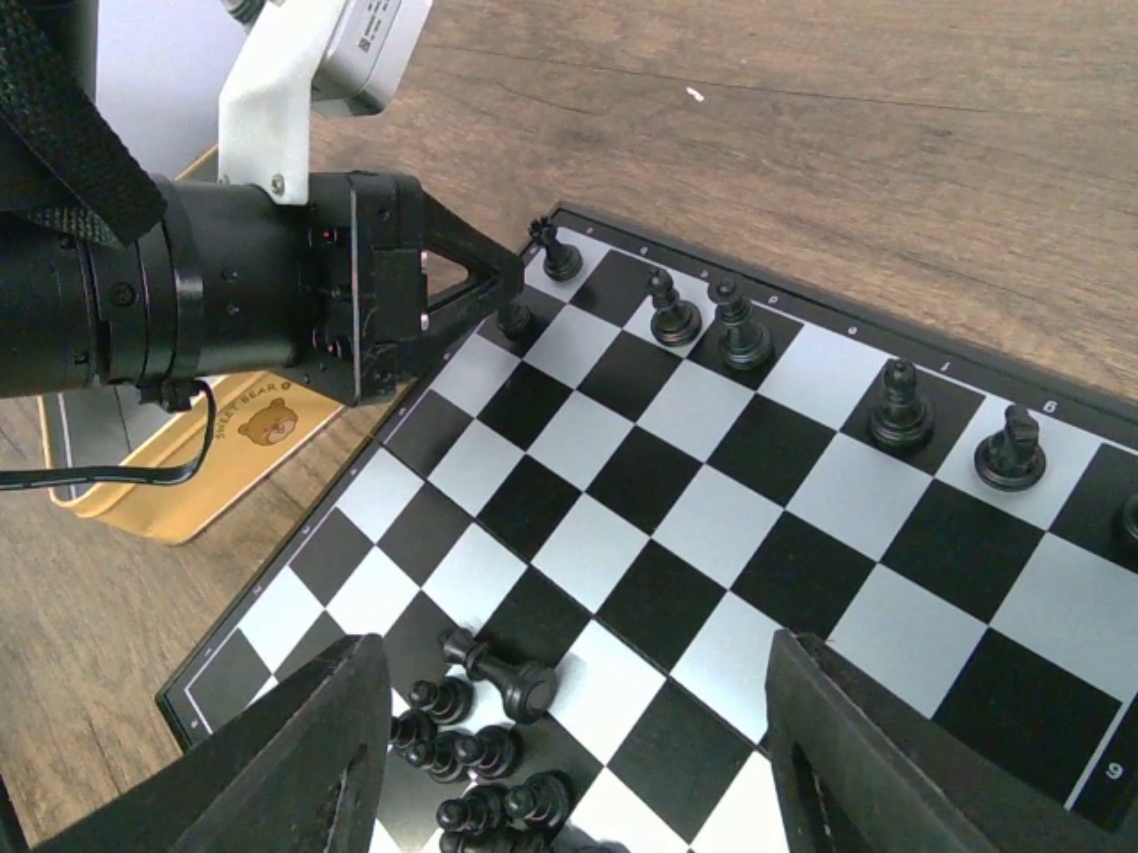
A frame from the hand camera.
width (the small pawn near 448,701): 1.4 cm.
farther target (the chessboard, the black pawn near 527,685): The chessboard.
d(the small pawn near 448,701, the chessboard near 607,498): 8.6 cm.
distance from camera to the small pawn near 448,701: 22.8 cm.
